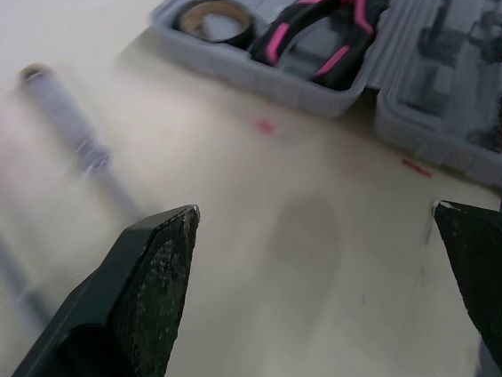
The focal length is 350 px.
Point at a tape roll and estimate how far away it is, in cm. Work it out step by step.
Position in the image: (188, 22)
Edges: (179, 12), (253, 27)
Span in the image = sqrt((253 - 179)^2 + (27 - 12)^2) = 76 px
Physical span: about 4.2 cm
Depth = focal length * physical span / span in the image = 350 * 4.2 / 76 = 19.3 cm
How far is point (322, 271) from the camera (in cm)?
13.7
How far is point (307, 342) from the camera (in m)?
0.123
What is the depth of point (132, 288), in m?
0.061
